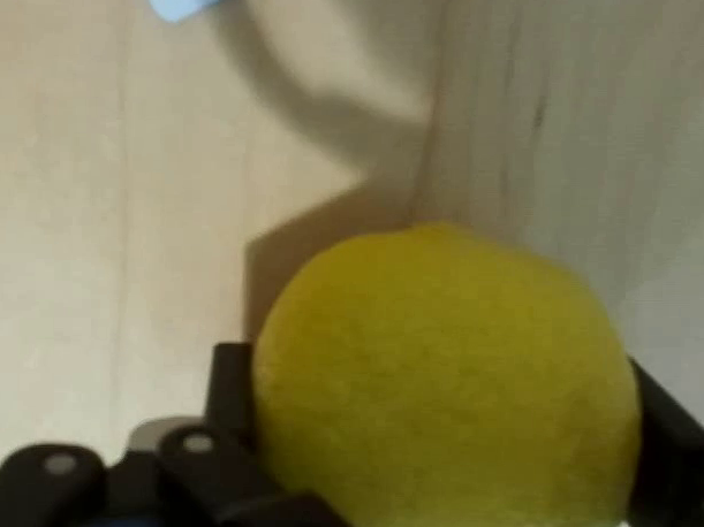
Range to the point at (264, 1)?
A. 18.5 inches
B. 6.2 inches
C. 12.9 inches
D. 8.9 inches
B. 6.2 inches

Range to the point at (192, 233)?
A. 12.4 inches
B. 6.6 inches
B. 6.6 inches

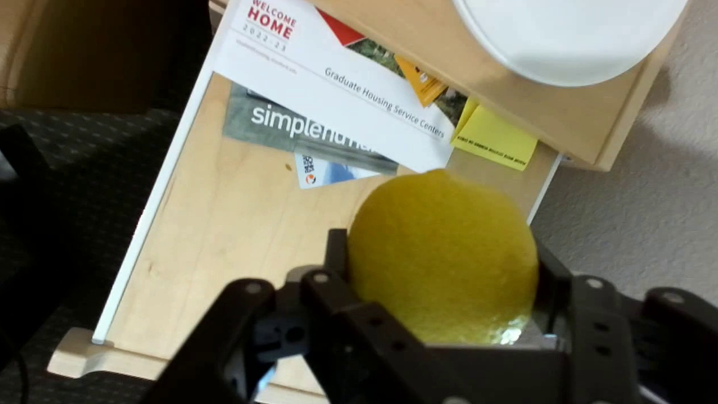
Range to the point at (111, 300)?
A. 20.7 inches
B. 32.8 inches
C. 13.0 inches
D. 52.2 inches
C. 13.0 inches

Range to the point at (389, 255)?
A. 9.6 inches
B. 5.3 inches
B. 5.3 inches

